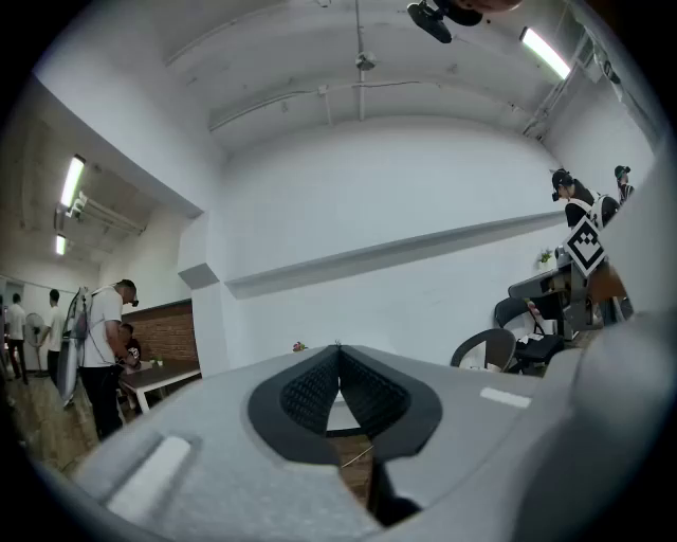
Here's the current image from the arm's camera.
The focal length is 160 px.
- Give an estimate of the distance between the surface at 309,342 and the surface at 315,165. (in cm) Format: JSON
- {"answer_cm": 160}
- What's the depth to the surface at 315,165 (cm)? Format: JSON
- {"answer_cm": 138}
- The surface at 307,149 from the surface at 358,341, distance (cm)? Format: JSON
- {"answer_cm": 192}
